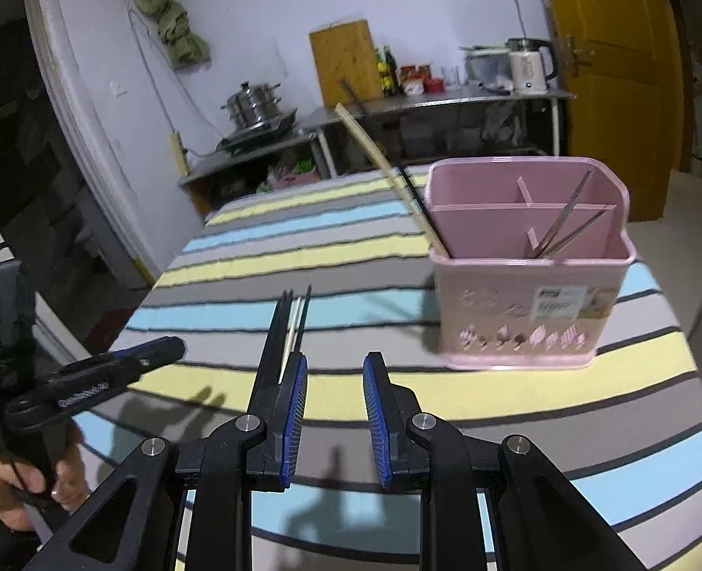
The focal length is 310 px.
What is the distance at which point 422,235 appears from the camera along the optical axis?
0.404 m

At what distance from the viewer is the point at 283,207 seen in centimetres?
60.0

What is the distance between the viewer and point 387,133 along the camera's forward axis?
1.443 m

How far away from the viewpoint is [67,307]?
222.7 cm

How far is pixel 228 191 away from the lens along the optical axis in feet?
4.906

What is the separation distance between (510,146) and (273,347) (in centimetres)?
155.9

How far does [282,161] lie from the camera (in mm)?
1331

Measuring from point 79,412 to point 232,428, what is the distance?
0.427 feet

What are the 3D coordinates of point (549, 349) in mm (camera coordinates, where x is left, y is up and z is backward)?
(-158, -51, -209)

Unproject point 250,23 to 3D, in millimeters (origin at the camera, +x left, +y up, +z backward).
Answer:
(510, 1411, -1174)

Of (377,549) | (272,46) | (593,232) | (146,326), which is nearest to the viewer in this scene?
(377,549)

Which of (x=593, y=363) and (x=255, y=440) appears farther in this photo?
(x=593, y=363)

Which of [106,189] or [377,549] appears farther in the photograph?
[106,189]

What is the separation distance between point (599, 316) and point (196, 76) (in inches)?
80.27

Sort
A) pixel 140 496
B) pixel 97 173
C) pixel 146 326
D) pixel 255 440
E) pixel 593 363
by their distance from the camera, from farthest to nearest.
pixel 97 173 > pixel 146 326 > pixel 593 363 > pixel 255 440 > pixel 140 496

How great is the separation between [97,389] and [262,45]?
70.69 inches

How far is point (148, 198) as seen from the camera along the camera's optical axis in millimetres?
1168

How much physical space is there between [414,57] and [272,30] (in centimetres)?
75.6

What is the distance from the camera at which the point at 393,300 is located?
1.076 ft

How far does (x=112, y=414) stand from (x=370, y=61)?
162.9 cm

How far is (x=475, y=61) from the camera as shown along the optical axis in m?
1.103

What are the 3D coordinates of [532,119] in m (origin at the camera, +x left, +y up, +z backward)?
(-0.945, 0.841, -1.245)

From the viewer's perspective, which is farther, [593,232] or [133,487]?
[593,232]
